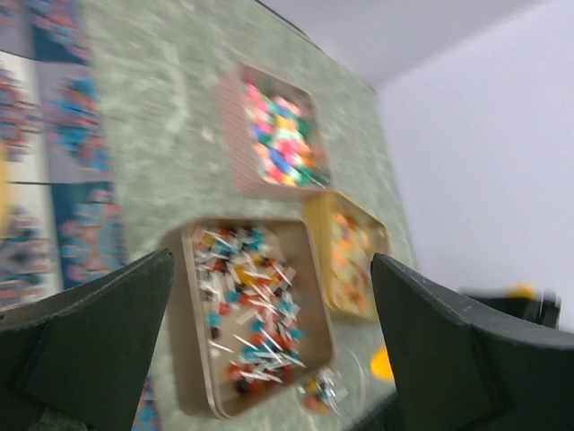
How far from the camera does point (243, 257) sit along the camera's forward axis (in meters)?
0.424

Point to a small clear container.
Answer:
(322,393)

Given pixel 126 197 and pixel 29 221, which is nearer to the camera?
pixel 29 221

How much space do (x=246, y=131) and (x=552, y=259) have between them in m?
0.713

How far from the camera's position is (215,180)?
0.435 m

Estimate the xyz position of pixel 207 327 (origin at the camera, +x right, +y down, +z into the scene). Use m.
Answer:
(-0.080, 0.112, 0.358)

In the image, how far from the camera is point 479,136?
82.6cm

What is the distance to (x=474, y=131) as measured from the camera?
2.730 ft

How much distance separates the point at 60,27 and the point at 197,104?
0.524 ft

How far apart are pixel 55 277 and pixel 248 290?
202 mm

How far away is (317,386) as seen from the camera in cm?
46.2

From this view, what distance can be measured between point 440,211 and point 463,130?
20.3cm

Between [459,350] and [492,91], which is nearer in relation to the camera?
[459,350]

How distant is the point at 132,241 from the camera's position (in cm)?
33.4

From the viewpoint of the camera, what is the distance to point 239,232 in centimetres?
42.8

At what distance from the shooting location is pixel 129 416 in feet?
0.360

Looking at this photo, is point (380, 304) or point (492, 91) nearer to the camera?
point (380, 304)

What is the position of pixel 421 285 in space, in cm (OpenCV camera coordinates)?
(4.0, 2.0, 10.3)
